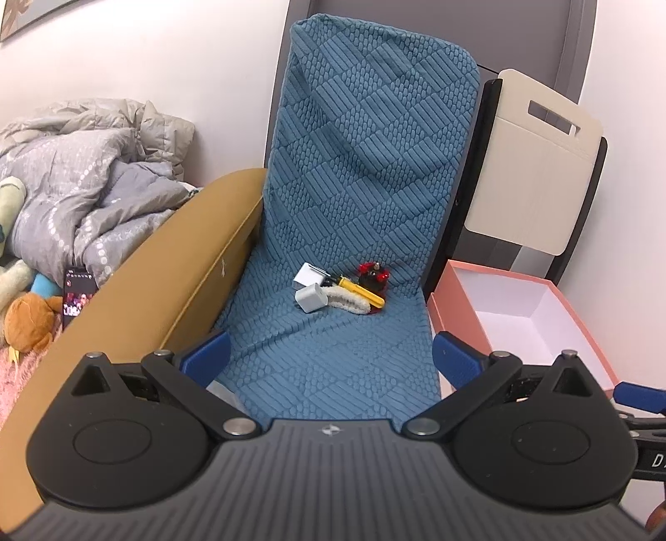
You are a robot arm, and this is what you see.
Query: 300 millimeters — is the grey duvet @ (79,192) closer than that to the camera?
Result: no
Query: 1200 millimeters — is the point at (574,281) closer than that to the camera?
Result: yes
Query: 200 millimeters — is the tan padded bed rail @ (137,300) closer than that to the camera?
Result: no
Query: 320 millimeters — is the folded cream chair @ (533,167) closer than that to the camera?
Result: no
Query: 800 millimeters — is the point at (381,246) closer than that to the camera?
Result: yes
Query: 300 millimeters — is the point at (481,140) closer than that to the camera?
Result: no
